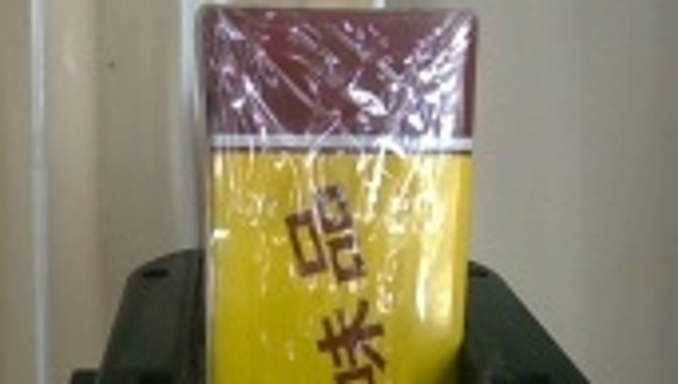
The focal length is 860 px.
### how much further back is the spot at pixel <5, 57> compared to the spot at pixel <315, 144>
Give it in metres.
0.108

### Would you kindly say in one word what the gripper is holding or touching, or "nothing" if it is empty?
Box

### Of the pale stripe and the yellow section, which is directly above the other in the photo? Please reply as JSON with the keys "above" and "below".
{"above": "pale stripe", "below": "yellow section"}

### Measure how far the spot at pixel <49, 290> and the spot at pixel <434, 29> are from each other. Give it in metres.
0.122

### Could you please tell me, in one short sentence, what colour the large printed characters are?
The large printed characters are brown.

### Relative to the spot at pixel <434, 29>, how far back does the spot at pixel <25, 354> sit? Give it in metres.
0.094

